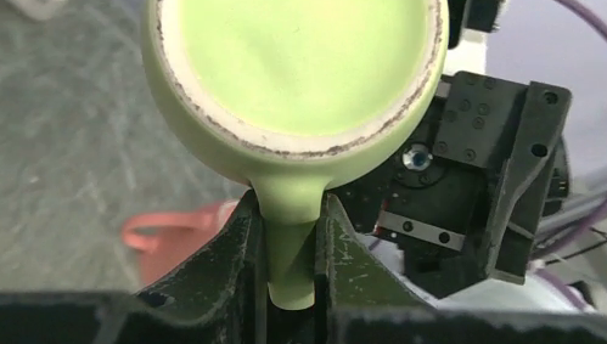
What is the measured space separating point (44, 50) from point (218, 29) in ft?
1.627

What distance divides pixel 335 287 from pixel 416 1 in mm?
60

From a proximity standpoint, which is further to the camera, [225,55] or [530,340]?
[225,55]

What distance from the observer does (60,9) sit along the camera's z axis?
22.25 inches

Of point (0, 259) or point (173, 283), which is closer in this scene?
point (173, 283)

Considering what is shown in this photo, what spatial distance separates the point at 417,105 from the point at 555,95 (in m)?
0.187

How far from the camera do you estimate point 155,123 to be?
1.955ft

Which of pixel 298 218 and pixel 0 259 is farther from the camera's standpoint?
pixel 0 259

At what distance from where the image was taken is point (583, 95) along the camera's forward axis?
2.146 ft

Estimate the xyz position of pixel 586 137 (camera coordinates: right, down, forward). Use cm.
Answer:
(38.3, -4.6, 69.2)

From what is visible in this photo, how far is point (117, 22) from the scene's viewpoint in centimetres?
62.2

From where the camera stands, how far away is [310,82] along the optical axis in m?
0.103

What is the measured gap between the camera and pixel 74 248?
0.461 metres

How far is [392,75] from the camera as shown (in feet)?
0.340

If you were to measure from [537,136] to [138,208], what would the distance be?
0.396 m

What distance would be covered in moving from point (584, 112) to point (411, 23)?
66.3cm

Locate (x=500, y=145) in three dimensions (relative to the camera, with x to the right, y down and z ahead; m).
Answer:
(0.102, -0.014, 0.269)

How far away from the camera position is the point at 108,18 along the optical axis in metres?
0.613

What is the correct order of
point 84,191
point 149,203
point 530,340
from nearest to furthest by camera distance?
1. point 530,340
2. point 84,191
3. point 149,203

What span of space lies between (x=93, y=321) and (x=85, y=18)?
62.2 cm

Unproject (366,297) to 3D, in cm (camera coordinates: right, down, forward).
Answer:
(0.9, 1.9, 7.9)

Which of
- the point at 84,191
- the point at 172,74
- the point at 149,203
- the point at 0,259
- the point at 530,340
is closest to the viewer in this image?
the point at 530,340

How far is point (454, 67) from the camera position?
0.307 m
